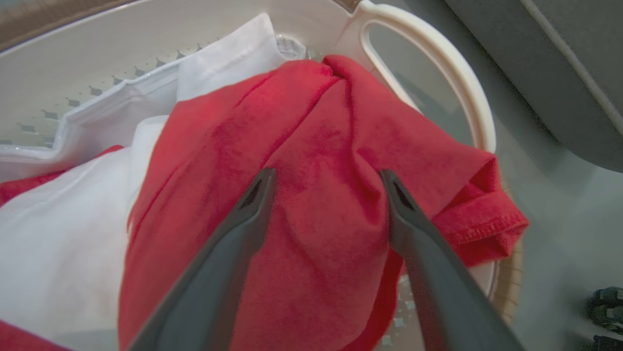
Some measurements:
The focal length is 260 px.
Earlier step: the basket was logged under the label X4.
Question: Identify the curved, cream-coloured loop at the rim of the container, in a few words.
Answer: the basket's handle

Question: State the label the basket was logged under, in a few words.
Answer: X4

Question: Kindly provide the distance between the handle seen at x=455, y=71 and the raised red ridge seen at x=325, y=139.
Answer: 2.9 in

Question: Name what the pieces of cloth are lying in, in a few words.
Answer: a plastic laundry basket

Question: For the spot at pixel x=309, y=74 and the spot at pixel x=533, y=65, which is farther from the camera?
Answer: The spot at pixel x=533, y=65

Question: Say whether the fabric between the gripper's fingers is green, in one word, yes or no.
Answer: No

Question: What's the camera-distance offset of the spot at pixel x=538, y=32 beyond the spot at pixel x=229, y=140?
Answer: 5.3 in

